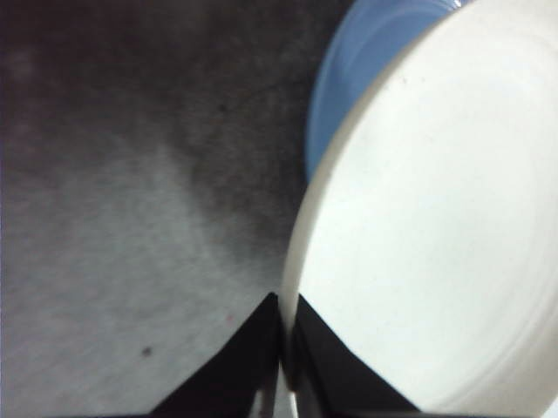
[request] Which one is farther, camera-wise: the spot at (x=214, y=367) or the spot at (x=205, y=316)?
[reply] the spot at (x=205, y=316)
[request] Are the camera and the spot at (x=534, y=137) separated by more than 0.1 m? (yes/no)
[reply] yes
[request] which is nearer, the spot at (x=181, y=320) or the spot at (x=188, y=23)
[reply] the spot at (x=188, y=23)
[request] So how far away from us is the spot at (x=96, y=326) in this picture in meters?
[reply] approximately 0.179 m
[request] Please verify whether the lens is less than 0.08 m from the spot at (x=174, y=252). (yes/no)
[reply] no
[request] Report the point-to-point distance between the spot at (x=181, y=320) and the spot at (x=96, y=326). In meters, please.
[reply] approximately 0.039 m
